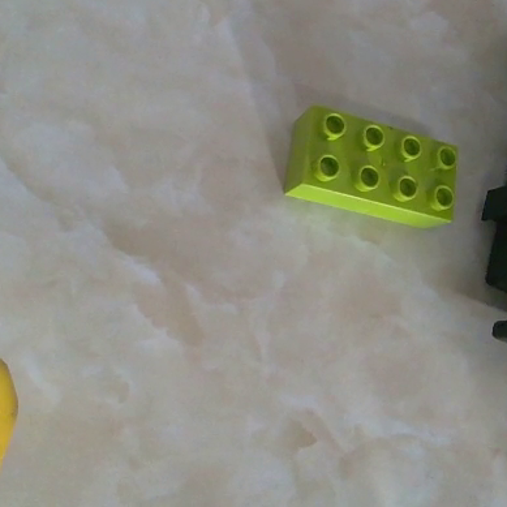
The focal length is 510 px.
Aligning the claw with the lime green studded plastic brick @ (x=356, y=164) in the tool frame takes 32 millimetres right and 1 millimetre up.
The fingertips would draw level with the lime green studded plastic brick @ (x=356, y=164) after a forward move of 107 millimetres.
